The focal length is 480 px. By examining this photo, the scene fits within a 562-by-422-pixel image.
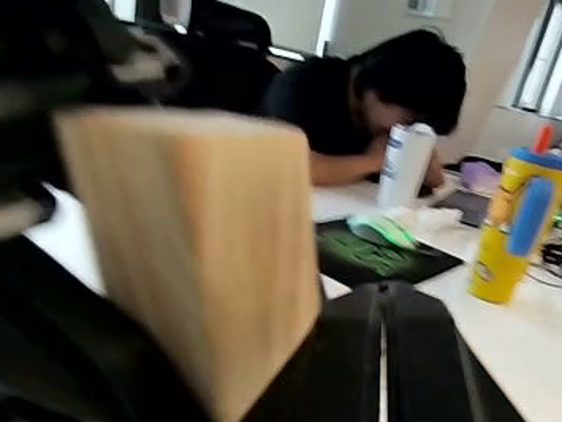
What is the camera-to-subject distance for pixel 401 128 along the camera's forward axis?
951mm

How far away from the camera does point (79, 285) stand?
0.107 metres

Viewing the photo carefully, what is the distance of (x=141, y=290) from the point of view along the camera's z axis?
10.2 centimetres

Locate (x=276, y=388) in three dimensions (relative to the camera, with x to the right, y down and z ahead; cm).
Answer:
(-0.1, 2.5, 6.7)

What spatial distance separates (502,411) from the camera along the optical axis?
0.190ft

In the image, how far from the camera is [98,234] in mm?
106

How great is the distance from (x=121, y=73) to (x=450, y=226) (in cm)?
81.5

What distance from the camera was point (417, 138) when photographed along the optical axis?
0.935m

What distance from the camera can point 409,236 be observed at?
0.731 metres

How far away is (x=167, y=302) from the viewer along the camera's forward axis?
9.9 cm

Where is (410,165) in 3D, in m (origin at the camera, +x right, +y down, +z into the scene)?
(0.258, -0.093, 0.950)

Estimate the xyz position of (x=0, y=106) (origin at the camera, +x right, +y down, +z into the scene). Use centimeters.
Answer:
(-5.2, -1.9, 10.7)

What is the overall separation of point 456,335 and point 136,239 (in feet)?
0.207

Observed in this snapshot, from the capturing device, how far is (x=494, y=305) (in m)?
0.558
